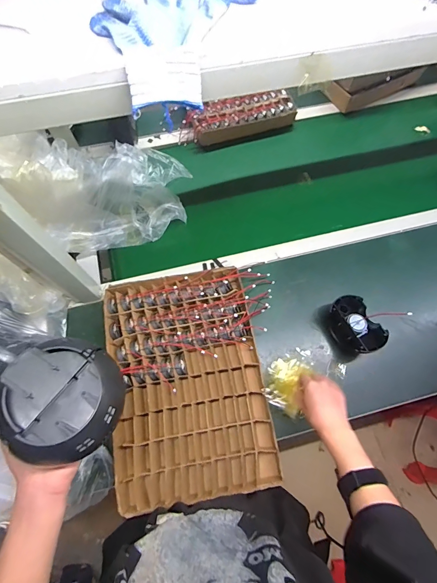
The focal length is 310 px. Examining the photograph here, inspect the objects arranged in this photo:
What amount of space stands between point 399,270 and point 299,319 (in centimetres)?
30.7

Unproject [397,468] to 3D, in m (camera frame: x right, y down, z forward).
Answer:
(0.733, 0.726, 1.306)

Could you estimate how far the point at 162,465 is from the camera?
0.619 m

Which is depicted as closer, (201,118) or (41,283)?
(41,283)

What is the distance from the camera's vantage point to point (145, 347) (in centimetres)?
68.2

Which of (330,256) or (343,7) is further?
(330,256)

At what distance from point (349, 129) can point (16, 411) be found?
3.648 ft

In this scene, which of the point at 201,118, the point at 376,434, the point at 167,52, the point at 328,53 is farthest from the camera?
the point at 376,434

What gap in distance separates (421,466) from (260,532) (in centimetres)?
112.4

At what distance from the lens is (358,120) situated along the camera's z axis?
3.235 ft

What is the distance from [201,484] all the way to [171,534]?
28.2 centimetres

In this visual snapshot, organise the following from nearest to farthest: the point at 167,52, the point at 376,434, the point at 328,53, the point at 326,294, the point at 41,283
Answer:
the point at 167,52
the point at 328,53
the point at 41,283
the point at 326,294
the point at 376,434

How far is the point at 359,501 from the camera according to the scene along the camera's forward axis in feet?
1.445

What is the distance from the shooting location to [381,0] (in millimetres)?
380

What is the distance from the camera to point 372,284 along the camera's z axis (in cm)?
81.8

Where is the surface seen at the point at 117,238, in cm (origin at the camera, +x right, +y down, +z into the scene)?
(-27.6, -14.5, 85.7)

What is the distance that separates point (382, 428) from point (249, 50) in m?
1.453

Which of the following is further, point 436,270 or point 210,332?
point 436,270

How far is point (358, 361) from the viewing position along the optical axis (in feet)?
2.552

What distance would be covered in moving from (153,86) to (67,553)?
1.714m

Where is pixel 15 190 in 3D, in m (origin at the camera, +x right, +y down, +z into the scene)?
(-0.445, -0.221, 0.684)

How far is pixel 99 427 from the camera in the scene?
0.337 metres

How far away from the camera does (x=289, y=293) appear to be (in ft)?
2.618
